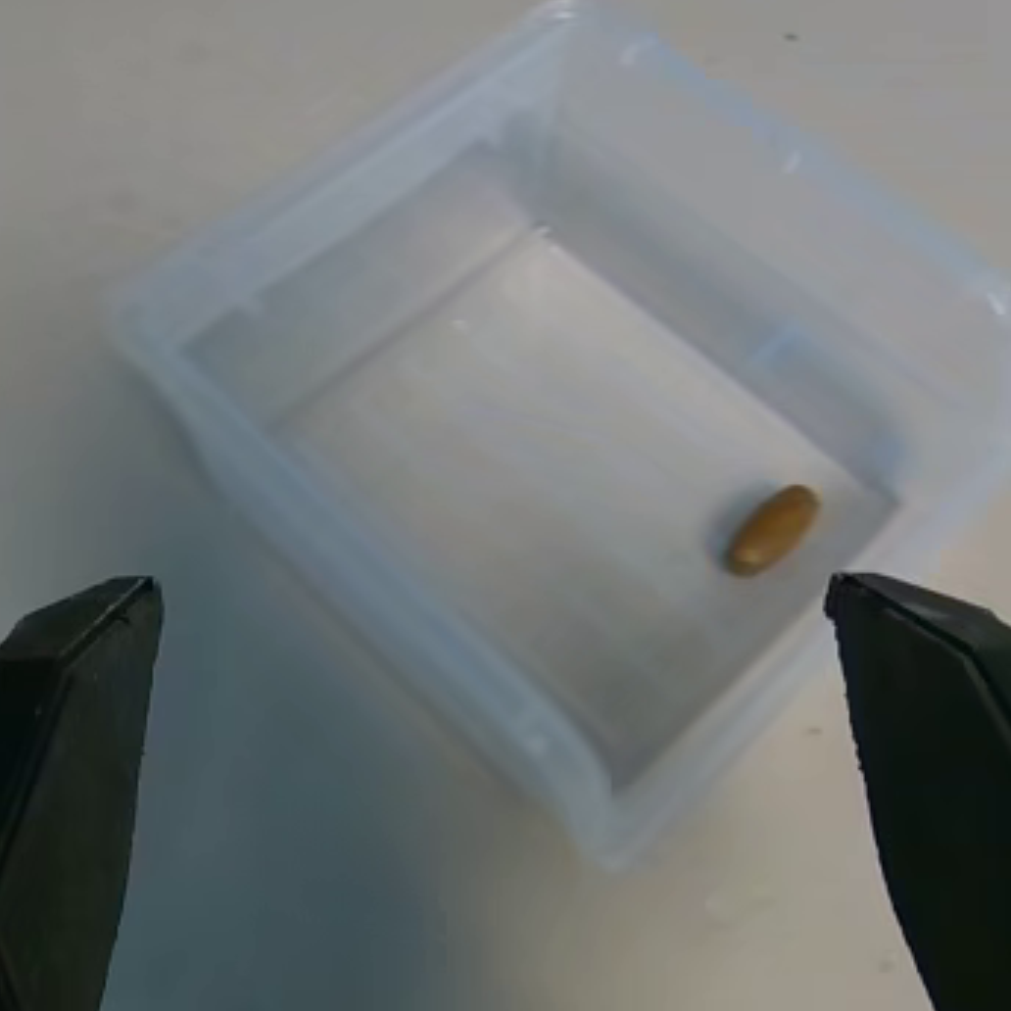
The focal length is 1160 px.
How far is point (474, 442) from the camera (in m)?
0.220
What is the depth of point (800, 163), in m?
0.209
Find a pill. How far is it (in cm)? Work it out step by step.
Location: (780, 521)
Opposite edges: (733, 571), (812, 492)
Size in the image = sqrt((812 - 733)^2 + (571 - 492)^2) = 112 px
Actual size: about 2.1 cm
Distance from the camera = focal length * actual size / size in the image = 1160 * 2.1 / 112 = 21.8 cm
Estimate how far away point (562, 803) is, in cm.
18.7
